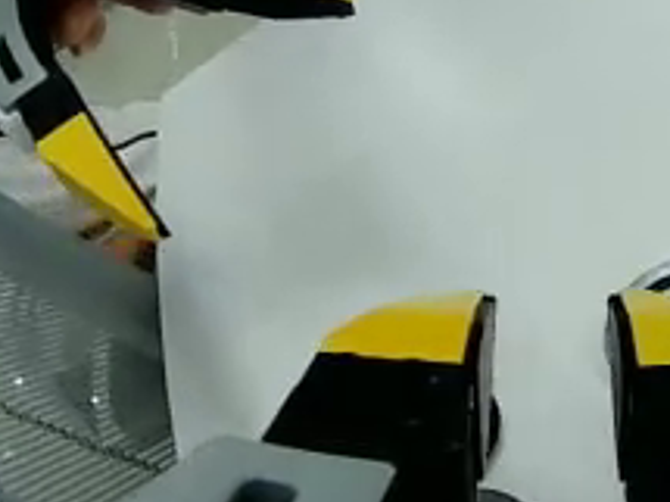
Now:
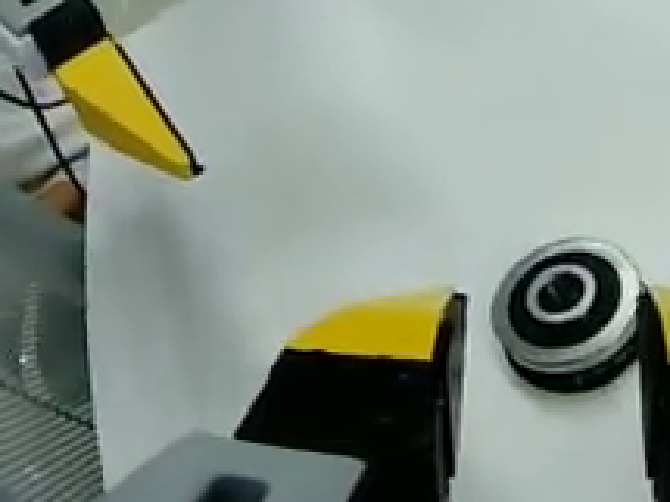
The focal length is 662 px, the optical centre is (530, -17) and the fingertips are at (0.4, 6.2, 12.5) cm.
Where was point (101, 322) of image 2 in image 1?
[174, 366]
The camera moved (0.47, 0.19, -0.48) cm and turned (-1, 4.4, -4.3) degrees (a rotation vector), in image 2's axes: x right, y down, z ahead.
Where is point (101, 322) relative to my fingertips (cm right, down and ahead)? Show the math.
Match in image 1: (174, 366)
Lens distortion: too large to triangulate
Depth ≈ 21.9 cm
Right of the camera ≈ -19.0 cm
Down from the camera ≈ 15.0 cm
Offset = (right, down, depth) − fingertips = (-19.0, 15.0, 21.9) − (0.4, 6.2, 12.5) = (-19.4, 8.8, 9.4) cm
Would closing now pinch that exact spot? no
